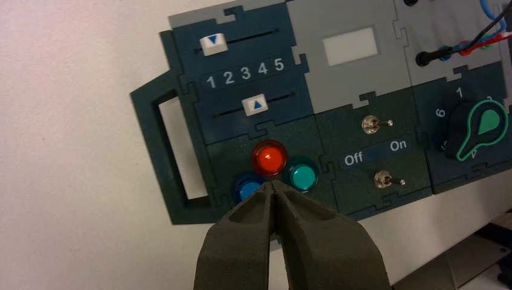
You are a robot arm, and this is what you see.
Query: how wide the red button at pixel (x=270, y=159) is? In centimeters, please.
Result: Roughly 3.2 cm
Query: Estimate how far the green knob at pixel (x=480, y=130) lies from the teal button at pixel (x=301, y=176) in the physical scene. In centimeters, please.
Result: Roughly 16.8 cm
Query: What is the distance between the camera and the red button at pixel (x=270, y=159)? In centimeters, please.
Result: Roughly 22.0 cm
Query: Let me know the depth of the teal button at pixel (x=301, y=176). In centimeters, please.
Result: Roughly 22.5 cm
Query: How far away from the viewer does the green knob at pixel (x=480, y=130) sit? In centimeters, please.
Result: Roughly 23.3 cm
